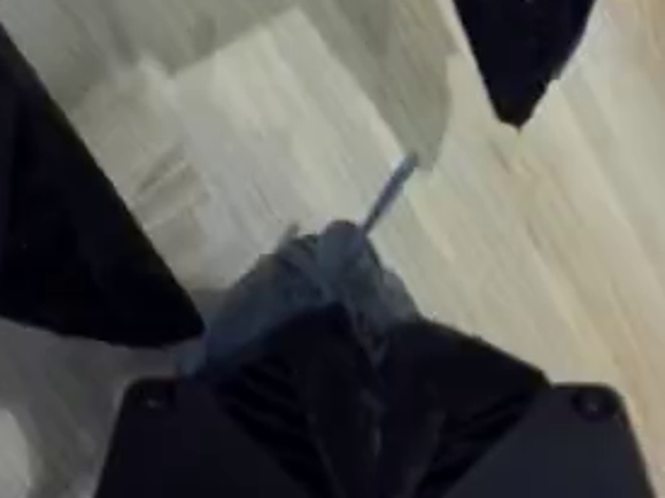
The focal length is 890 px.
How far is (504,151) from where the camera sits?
32.0cm

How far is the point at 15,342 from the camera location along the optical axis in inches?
10.36

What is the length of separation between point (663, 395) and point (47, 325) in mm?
238

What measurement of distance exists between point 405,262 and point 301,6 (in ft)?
0.306

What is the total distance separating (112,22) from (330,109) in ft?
0.244

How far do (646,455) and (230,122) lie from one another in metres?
0.196

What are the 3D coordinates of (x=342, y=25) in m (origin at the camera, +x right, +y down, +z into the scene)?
(0.003, -0.076, 0.304)

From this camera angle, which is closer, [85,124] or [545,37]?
[545,37]

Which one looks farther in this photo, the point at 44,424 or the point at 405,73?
the point at 405,73

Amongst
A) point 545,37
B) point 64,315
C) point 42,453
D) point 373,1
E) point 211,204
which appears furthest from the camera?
point 373,1

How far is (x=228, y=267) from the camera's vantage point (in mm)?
284

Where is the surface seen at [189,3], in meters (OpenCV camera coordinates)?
(-0.046, -0.079, 0.288)

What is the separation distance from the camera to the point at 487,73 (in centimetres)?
22.6

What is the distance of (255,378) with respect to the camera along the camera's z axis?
146 millimetres

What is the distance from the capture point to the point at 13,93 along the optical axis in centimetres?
16.1

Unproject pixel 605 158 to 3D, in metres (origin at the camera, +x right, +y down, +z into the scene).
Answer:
(0.104, -0.034, 0.333)

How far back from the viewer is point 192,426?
0.135 m

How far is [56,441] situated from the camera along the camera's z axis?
264 mm

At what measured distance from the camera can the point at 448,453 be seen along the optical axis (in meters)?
0.130

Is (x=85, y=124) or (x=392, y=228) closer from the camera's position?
(x=85, y=124)

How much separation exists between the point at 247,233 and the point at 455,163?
79 mm

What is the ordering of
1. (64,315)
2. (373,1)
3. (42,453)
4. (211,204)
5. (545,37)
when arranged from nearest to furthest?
(64,315), (545,37), (42,453), (211,204), (373,1)

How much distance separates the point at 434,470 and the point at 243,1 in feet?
0.678
